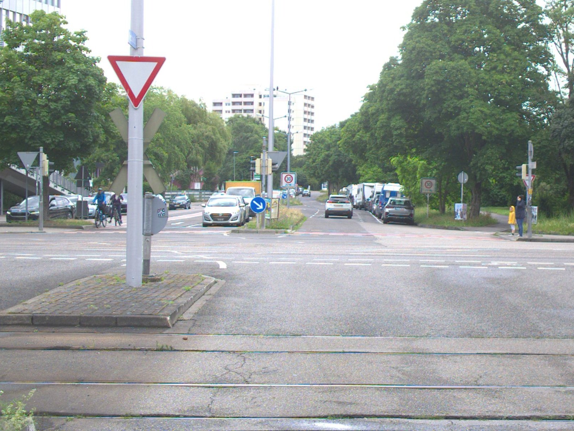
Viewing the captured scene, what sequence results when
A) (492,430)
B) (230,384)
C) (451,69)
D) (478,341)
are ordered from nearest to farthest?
(492,430) < (230,384) < (478,341) < (451,69)

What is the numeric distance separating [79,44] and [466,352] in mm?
42562

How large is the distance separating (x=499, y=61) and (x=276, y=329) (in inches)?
2103

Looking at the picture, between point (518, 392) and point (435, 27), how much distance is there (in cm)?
6034

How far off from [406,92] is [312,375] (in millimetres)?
57110

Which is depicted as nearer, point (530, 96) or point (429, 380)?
point (429, 380)

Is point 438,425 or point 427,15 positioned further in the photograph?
point 427,15

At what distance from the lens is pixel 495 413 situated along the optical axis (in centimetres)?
868

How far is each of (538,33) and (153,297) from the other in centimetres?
5339

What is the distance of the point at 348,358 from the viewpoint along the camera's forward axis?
452 inches

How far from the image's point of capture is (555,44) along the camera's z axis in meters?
65.4

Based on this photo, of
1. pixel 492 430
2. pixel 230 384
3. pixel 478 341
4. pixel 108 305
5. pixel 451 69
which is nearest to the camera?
pixel 492 430

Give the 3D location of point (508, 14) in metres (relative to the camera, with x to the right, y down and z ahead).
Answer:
(12.08, -10.89, 66.92)

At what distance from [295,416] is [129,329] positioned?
217 inches

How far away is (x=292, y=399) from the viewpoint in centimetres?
923

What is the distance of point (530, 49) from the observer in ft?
222

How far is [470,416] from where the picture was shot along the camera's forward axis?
860 centimetres

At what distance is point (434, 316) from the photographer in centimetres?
1489

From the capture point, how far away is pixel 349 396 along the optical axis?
9.42 m

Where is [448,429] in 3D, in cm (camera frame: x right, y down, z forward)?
(106, 139, 807)

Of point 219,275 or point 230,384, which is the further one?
point 219,275

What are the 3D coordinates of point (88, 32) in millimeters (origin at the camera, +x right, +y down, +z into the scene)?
(-8328, -7623, 51635)

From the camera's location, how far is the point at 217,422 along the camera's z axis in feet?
27.4
